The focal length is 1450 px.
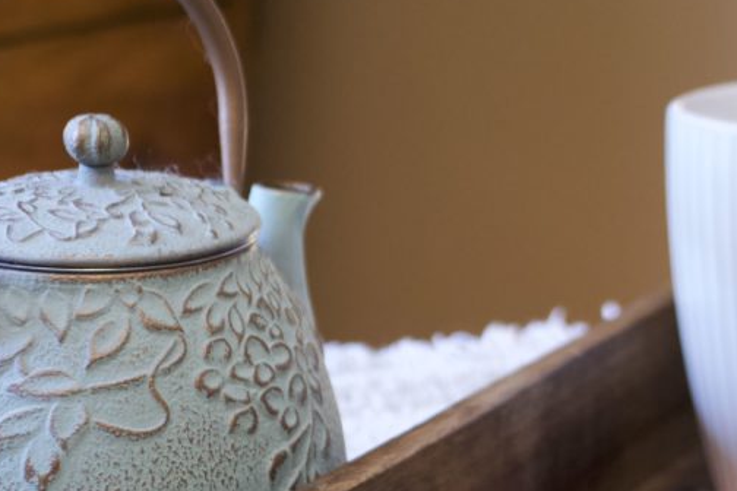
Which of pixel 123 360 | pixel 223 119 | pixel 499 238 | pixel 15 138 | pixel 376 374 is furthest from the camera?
pixel 499 238

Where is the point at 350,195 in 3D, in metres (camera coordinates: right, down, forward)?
(-0.02, -0.05, 1.51)

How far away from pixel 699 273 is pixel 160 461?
279mm

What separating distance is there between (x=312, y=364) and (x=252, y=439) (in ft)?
0.15

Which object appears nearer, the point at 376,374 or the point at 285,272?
the point at 285,272

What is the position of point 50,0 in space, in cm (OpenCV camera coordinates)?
(-25, -19, 117)

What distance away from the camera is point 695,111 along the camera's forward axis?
64 centimetres

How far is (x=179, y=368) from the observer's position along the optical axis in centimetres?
43

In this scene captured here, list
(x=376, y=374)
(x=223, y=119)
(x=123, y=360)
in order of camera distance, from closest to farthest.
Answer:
(x=123, y=360) → (x=223, y=119) → (x=376, y=374)

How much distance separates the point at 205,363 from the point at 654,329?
30 cm

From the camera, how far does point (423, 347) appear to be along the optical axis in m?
0.78

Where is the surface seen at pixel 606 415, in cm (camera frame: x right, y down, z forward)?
(10, 7, 63)

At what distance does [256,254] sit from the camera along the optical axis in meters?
0.47

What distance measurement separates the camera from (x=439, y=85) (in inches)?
55.9

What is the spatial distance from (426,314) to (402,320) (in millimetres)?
28

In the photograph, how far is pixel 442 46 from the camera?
1.41 m

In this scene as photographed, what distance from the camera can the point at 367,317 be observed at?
153 cm

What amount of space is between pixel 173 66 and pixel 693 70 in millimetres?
468

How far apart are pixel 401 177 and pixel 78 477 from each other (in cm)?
106

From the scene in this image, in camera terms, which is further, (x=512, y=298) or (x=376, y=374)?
(x=512, y=298)

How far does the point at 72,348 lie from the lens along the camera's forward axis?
42cm

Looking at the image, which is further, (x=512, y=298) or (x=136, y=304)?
(x=512, y=298)

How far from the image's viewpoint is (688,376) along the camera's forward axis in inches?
26.5
